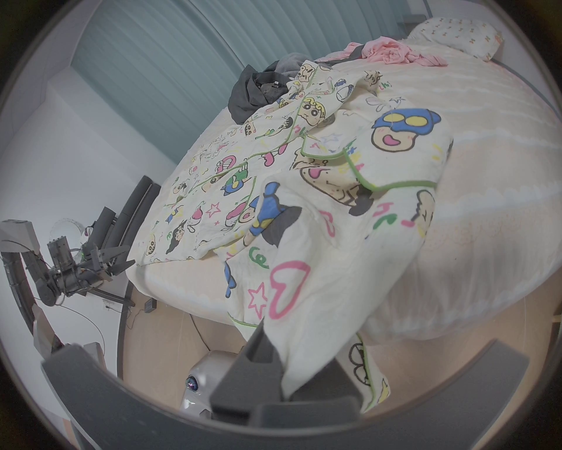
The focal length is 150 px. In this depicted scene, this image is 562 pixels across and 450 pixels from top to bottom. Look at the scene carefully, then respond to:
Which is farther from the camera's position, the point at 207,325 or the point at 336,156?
the point at 207,325

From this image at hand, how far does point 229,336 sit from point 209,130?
3.547 ft

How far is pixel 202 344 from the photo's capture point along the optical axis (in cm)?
58.6

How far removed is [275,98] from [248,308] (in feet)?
1.516

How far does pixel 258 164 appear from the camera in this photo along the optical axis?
190 mm

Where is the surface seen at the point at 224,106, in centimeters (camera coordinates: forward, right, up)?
(133.1, -61.4, 128.8)

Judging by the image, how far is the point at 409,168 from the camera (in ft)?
0.217

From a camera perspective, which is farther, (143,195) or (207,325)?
(143,195)

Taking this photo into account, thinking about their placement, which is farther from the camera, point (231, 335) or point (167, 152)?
point (167, 152)

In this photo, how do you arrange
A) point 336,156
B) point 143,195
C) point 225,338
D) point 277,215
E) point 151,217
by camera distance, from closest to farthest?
point 277,215 < point 336,156 < point 151,217 < point 225,338 < point 143,195

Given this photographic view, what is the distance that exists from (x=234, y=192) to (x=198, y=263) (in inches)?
4.01

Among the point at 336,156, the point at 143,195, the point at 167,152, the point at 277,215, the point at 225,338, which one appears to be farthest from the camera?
the point at 167,152

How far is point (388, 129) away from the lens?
8.1cm

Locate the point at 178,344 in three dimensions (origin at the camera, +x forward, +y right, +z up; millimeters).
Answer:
(647, -607, -709)

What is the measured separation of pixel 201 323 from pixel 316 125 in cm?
93.0

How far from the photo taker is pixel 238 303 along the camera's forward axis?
116 millimetres

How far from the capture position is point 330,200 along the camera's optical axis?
123 mm

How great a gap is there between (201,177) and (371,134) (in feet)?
0.972

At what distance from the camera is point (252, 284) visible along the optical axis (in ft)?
0.391

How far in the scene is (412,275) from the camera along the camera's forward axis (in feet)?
0.240

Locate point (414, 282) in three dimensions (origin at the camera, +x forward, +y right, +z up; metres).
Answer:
(0.072, 0.083, -0.036)

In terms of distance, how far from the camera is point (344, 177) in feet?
0.400

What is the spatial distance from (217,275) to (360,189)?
164 millimetres
